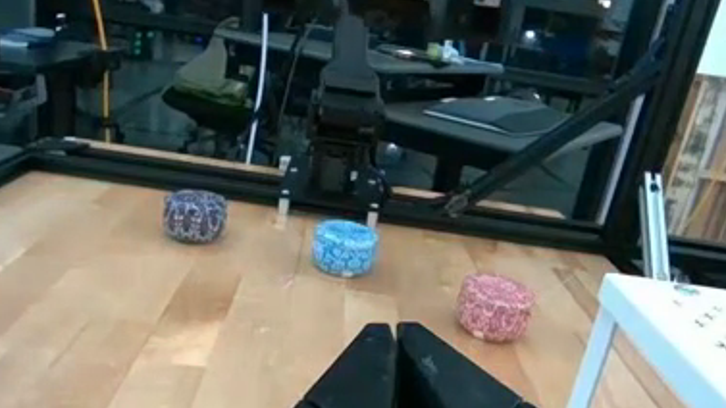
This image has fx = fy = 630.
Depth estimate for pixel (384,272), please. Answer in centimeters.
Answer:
63.2 centimeters.
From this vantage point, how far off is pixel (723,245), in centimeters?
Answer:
The depth is 87.3 centimeters.
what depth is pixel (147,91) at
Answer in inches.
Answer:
The depth is 132.9 inches.
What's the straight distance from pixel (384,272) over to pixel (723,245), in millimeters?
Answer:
roughly 530 millimeters
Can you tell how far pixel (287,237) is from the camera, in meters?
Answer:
0.676 meters from the camera.
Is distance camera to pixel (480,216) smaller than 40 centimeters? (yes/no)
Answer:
no
